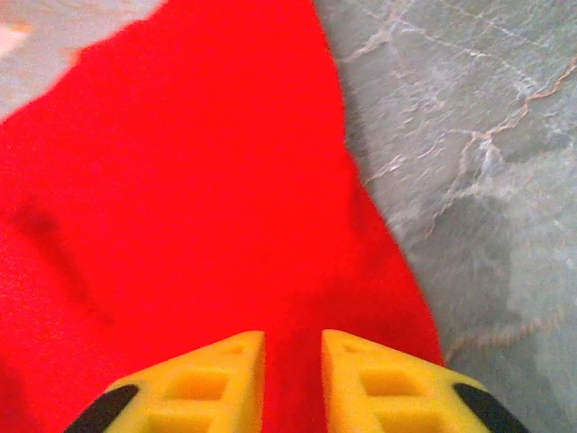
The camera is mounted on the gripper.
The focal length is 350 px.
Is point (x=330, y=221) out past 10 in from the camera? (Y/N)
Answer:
N
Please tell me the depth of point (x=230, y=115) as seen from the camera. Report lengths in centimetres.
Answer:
12.8 cm
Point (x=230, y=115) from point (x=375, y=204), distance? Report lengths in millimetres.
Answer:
62 mm
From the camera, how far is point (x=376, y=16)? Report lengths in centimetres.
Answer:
11.0 cm
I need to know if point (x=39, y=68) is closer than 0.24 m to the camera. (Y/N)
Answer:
Y
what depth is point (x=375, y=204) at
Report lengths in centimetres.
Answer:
10.8 cm
